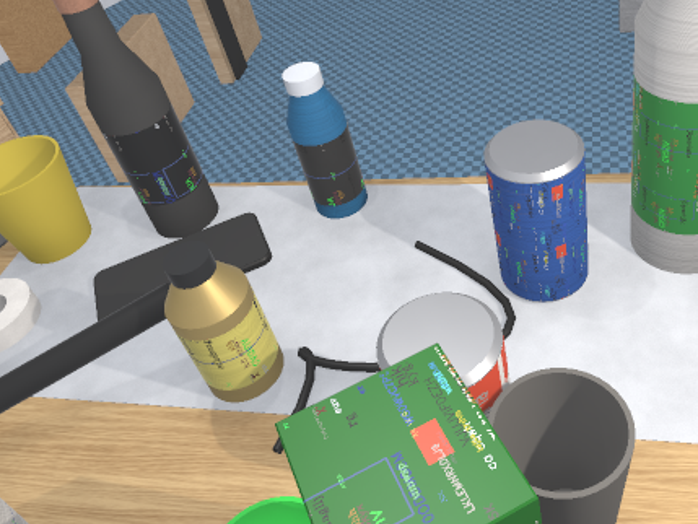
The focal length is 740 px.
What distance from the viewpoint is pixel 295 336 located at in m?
0.569

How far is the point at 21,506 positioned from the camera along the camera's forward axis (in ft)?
1.721

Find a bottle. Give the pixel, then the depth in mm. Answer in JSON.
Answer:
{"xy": [697, 62], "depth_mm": 396}

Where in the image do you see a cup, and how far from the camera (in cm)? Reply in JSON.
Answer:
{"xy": [567, 454], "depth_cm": 40.8}

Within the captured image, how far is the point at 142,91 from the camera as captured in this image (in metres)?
0.593

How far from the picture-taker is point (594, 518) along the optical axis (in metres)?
0.345

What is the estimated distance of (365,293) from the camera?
58.2 cm

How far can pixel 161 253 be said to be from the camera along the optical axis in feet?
2.177

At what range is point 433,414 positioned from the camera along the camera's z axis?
266mm
